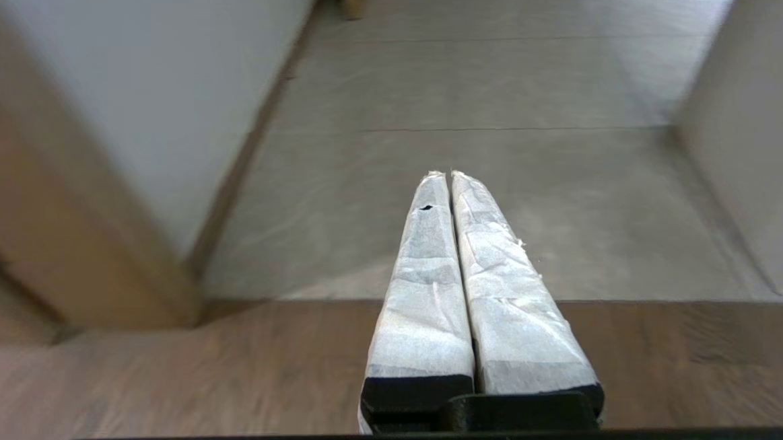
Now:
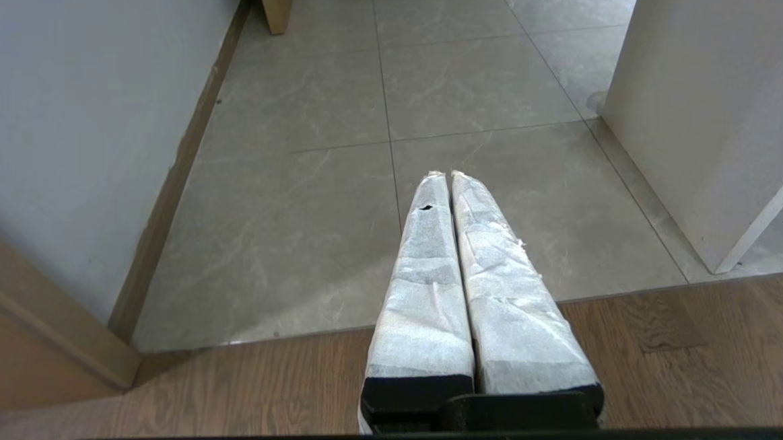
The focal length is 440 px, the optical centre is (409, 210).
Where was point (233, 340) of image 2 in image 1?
[290, 295]
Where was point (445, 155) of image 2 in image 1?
[506, 148]
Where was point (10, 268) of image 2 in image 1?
[118, 198]
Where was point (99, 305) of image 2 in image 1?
[177, 248]
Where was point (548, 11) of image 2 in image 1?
[625, 15]
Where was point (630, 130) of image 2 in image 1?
[702, 140]
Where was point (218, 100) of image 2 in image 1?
[293, 76]
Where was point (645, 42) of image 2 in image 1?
[731, 50]
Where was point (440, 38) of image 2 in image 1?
[511, 34]
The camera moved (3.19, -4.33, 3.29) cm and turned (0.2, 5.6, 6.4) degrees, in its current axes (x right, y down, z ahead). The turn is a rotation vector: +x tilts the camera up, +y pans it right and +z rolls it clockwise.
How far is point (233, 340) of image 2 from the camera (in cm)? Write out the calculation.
Same point in image 1: (290, 295)
Lens distortion: small
Without the rotation = (290, 295) rotated by (-0.2, -5.6, -6.4) degrees = (253, 315)
Parallax in y = 315 − 340 = -25 px
Pixels from centre = 315 − 210 = 105 px
Depth = (focal length × move down − pixels from centre × move ahead) / parallax = (440 × (-4.33) − 105 × 3.29) / (-25) = (-1905.2 − 345.45) / (-25) = -2250.65 / (-25) = 90.0 cm
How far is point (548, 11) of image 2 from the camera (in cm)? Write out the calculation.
Same point in image 1: (625, 15)
Lens distortion: small
Without the rotation = (625, 15) rotated by (-0.2, -5.6, -6.4) degrees = (552, 5)
Parallax in y = 5 − 11 = -6 px, too small to triangulate
Estimated depth ≈ 192.1 cm
